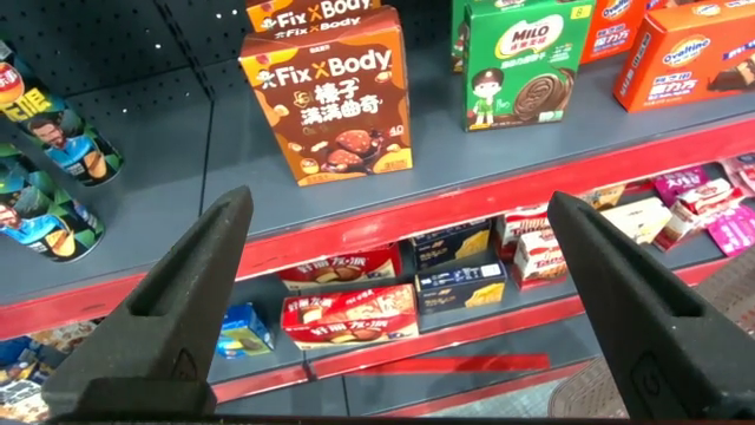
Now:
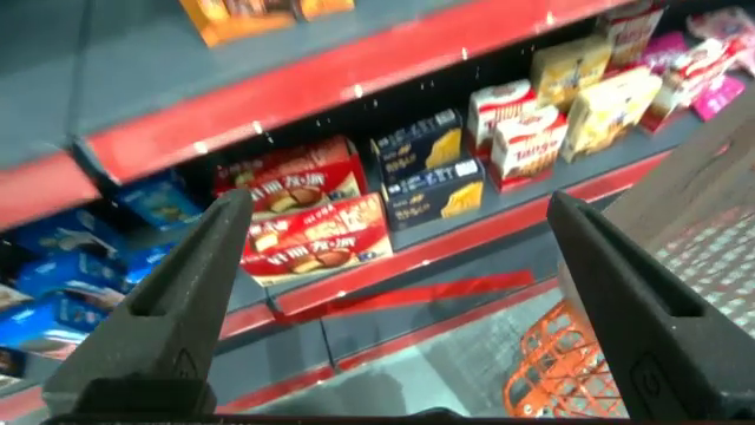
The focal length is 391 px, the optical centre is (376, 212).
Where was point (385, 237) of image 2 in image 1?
[413, 323]
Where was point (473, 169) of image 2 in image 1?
[497, 272]
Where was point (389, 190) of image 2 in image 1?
[422, 282]
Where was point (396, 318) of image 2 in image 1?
[414, 385]
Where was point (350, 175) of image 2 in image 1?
[389, 261]
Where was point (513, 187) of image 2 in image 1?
[533, 287]
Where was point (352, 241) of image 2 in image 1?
[384, 323]
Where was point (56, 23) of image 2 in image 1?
[186, 144]
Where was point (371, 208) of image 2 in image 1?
[404, 297]
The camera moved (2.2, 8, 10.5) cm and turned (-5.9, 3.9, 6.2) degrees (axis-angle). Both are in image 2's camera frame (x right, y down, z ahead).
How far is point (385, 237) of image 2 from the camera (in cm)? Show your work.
In image 1: (413, 323)
Lens distortion: small
With the camera's turn undone = (413, 323) rotated by (5.9, -3.9, -6.2) degrees = (395, 277)
Shift in y = 277 - 237 = 40 px
Pixels from centre = 277 - 212 = 65 px
Depth = (focal length × move down - pixels from centre × move ahead) / shift = (391 × 8 - 65 × 10.5) / 40 = (3128 - 682.5) / 40 = 2445.5 / 40 = 61.1 cm
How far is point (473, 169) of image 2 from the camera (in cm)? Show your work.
In image 1: (497, 272)
Lens distortion: small
With the camera's turn undone = (497, 272) rotated by (5.9, -3.9, -6.2) degrees = (471, 219)
Shift in y = 219 - 169 = 50 px
Pixels from centre = 219 - 212 = 7 px
Depth = (focal length × move down - pixels from centre × move ahead) / shift = (391 × 8 - 7 × 10.5) / 50 = (3128 - 73.5) / 50 = 3054.5 / 50 = 61.1 cm
